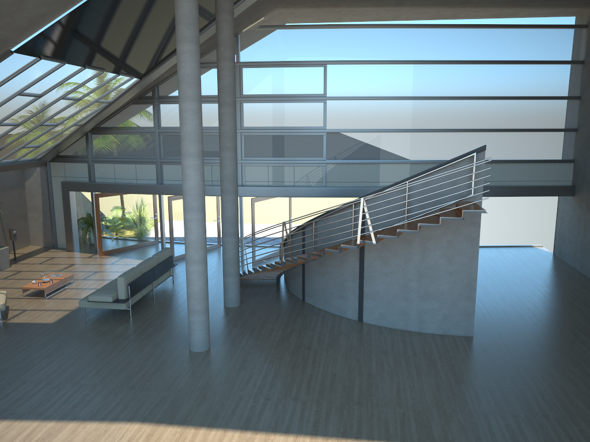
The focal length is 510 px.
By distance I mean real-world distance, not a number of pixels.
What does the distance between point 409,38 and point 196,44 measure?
778 cm

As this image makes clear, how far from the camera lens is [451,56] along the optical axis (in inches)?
559

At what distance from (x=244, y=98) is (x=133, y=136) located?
3682mm

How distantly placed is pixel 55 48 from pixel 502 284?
11.4 metres

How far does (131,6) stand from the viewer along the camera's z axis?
9231 millimetres

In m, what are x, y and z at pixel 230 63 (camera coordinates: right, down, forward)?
(-1.32, -3.24, 10.52)

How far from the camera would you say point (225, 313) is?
11024 mm

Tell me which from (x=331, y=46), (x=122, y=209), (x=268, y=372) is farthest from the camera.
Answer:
(x=122, y=209)

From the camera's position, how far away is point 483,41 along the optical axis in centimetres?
1414

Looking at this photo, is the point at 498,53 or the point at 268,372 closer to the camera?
the point at 268,372

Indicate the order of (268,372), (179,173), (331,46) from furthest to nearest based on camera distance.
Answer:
(179,173) > (331,46) > (268,372)

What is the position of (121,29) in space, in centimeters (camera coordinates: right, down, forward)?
(-338, -375, 996)

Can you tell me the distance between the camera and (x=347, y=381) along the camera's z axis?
808 centimetres

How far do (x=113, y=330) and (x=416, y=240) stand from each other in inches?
244

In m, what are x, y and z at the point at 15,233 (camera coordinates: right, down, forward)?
(-8.38, 0.37, 15.34)

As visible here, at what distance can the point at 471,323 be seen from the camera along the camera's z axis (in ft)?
32.0

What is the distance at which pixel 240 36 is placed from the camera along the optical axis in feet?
46.8

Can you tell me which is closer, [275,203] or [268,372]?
[268,372]

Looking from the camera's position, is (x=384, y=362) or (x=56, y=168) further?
(x=56, y=168)

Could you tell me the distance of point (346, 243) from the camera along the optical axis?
9.22 m

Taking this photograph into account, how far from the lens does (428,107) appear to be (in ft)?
47.2

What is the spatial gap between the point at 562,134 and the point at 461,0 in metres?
4.98

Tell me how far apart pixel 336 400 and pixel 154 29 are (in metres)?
8.29
